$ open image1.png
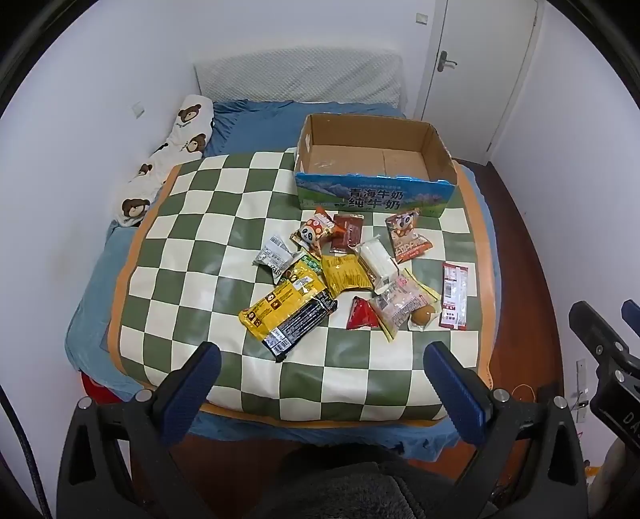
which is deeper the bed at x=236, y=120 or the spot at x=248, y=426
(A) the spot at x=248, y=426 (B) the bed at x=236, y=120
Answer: B
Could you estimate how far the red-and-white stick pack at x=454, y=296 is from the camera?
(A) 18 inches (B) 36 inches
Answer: A
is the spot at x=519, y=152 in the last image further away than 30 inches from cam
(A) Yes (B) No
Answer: A
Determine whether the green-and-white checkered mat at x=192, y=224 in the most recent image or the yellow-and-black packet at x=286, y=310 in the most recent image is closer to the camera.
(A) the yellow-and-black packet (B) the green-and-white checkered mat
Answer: A
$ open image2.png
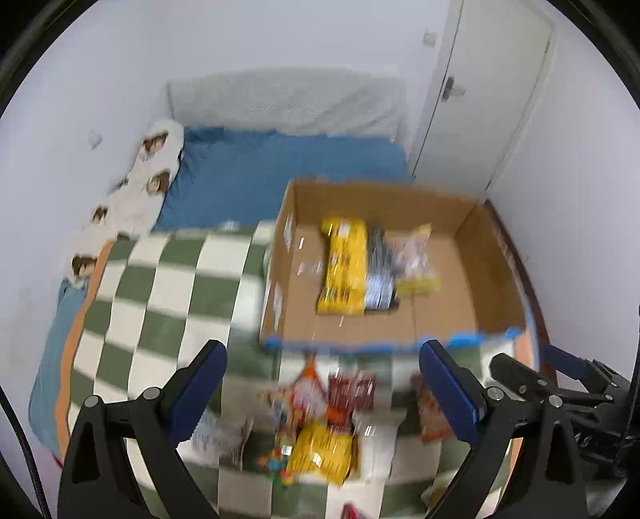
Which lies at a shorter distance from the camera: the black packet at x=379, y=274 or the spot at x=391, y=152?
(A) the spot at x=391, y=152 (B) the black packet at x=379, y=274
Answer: B
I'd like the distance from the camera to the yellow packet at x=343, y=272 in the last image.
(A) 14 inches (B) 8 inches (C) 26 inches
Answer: A
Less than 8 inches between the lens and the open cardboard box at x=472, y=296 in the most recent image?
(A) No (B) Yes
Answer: A
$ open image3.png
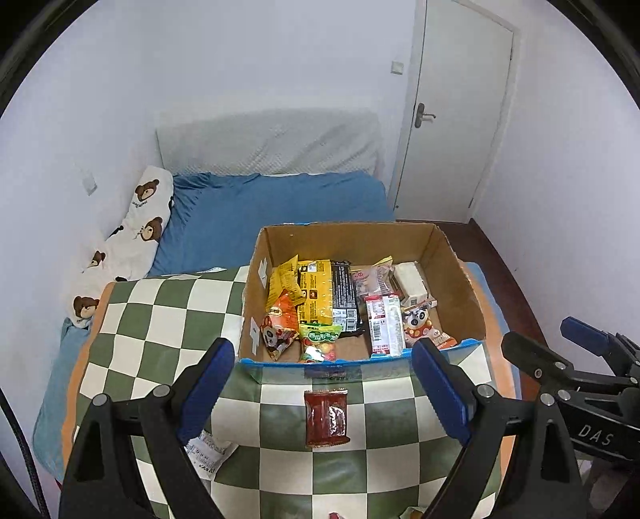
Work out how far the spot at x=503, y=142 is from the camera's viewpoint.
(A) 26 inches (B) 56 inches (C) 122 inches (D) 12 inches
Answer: B
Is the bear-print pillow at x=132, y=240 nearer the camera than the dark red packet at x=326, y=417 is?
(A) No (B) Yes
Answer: A
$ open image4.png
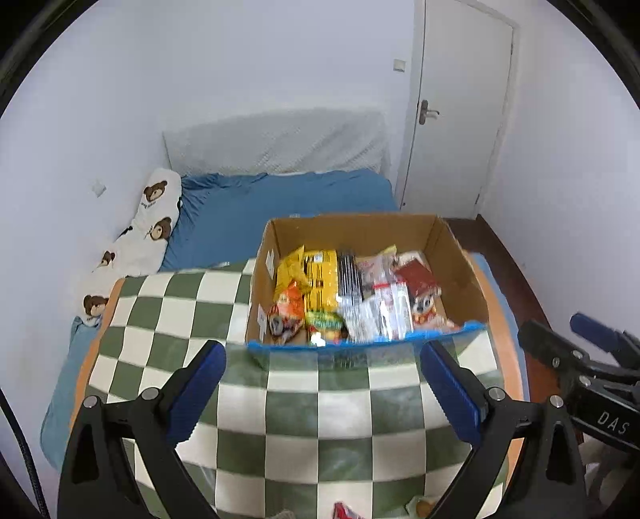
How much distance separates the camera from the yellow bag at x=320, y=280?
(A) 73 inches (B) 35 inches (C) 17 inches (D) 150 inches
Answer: C
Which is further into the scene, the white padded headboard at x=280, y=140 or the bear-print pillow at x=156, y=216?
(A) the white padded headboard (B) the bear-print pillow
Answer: A
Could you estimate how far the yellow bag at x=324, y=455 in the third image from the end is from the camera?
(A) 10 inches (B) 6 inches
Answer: A
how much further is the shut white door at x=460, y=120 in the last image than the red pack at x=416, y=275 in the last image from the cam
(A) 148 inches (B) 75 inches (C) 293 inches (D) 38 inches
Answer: D
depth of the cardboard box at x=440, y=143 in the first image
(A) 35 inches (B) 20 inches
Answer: B
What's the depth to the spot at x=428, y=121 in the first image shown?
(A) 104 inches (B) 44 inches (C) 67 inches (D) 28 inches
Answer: C
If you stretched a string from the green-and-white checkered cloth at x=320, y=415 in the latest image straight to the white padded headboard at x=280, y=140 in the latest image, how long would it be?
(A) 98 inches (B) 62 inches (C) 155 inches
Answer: B
